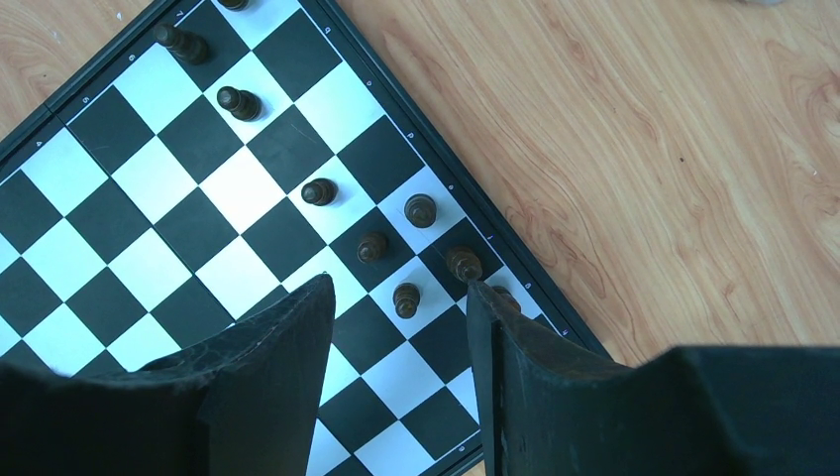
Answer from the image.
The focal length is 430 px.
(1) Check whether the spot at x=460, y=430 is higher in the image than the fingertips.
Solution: no
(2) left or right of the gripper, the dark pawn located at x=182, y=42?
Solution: left
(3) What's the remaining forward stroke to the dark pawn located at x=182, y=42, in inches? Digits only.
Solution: 5.0
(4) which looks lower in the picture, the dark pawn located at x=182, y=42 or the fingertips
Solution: the fingertips
